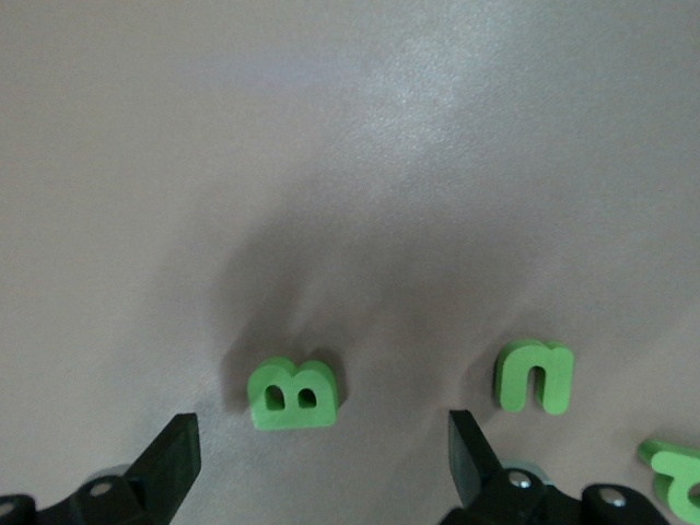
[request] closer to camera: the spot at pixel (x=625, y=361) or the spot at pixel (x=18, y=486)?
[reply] the spot at pixel (x=625, y=361)
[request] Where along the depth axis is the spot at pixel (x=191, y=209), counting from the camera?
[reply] about 15.0 cm
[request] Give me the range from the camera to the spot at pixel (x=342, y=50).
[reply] about 13.7 cm
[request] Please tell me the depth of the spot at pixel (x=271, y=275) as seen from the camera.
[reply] about 15.1 cm
